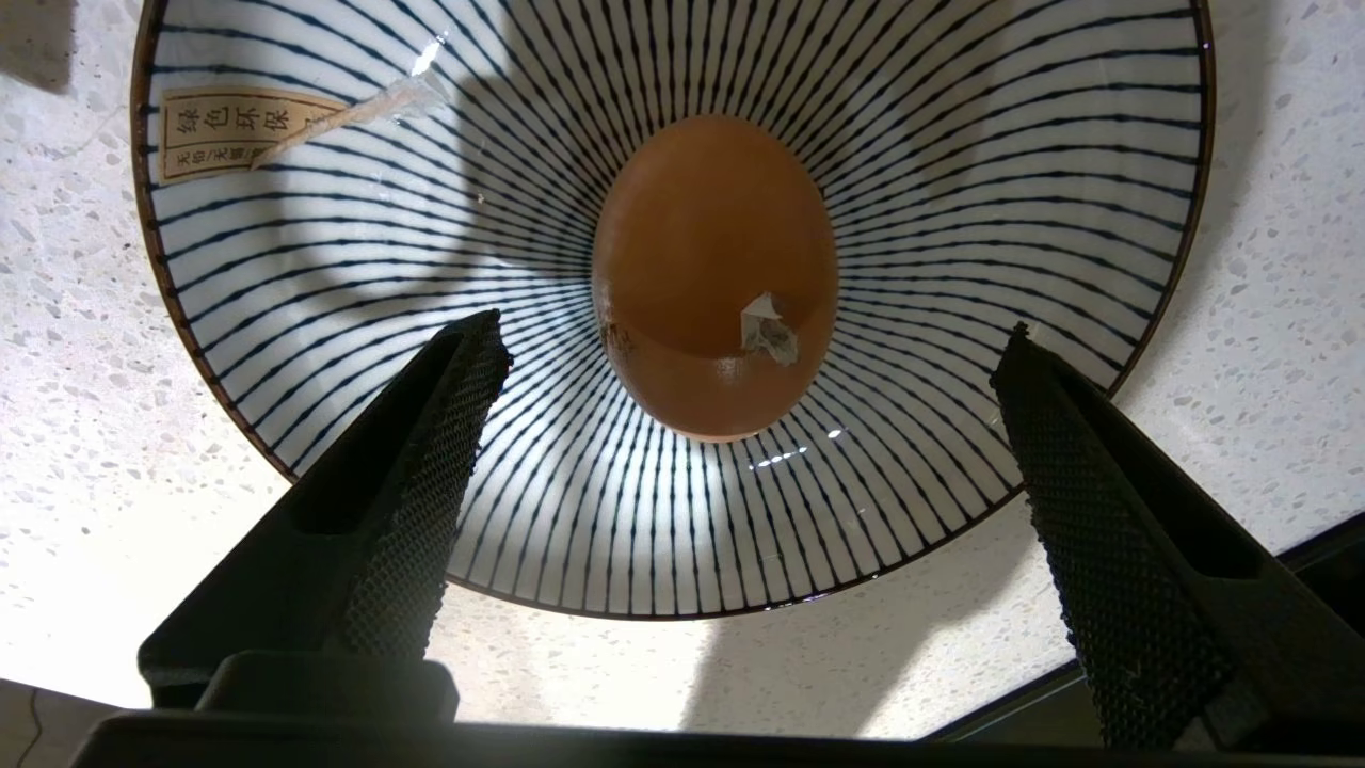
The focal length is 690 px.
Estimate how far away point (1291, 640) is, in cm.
6.9
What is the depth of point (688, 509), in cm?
18.7
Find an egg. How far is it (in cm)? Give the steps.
Location: (715, 276)
Opposite edges: (715, 115), (715, 441)
Size in the image = 441 - 115 = 326 px
Actual size ≈ 5.5 cm
Depth = focal length × actual size / size in the image = 690 × 5.5 / 326 = 11.6 cm
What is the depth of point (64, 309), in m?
0.15
